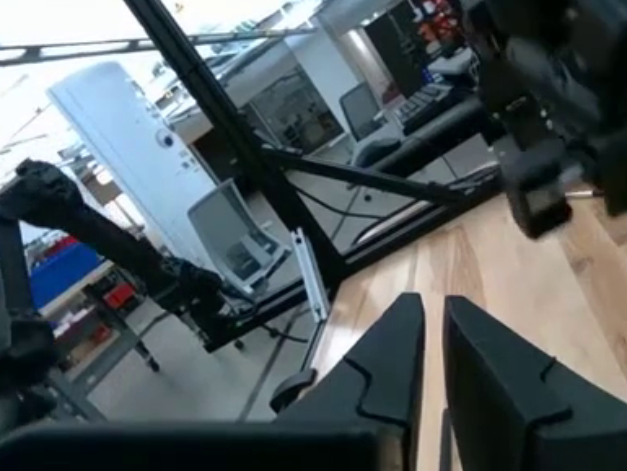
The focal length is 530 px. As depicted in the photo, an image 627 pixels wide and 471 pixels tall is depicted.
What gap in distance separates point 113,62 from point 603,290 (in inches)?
154.52

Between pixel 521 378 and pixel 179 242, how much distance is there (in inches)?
148.47

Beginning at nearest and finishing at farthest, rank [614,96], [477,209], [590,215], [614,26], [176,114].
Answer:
1. [614,26]
2. [614,96]
3. [590,215]
4. [477,209]
5. [176,114]

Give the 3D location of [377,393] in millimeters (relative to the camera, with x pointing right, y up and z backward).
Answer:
(8, -19, -65)

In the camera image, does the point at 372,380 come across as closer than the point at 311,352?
Yes

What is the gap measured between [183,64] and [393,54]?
13.936 feet

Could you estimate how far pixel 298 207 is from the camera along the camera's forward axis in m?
0.82

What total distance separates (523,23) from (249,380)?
10.013 ft

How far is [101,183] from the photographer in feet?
14.60

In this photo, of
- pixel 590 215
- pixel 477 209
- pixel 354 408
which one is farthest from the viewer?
pixel 477 209

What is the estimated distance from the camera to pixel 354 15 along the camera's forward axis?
5211 mm

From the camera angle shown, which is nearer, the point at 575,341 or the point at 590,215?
the point at 575,341

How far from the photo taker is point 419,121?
122.5 cm

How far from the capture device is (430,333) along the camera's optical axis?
0.52 metres

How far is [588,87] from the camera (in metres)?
0.27

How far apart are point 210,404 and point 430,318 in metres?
2.87

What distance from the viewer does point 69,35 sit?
12.671ft

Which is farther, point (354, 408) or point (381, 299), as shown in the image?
point (381, 299)

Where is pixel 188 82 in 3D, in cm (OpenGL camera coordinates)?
(-17.2, 21.5, -76.7)

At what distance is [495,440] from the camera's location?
7.0 cm

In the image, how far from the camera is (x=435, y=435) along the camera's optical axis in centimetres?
38.7

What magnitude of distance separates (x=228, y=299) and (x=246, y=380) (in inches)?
93.75

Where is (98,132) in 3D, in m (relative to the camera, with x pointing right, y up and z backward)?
(-1.399, 0.679, -3.695)
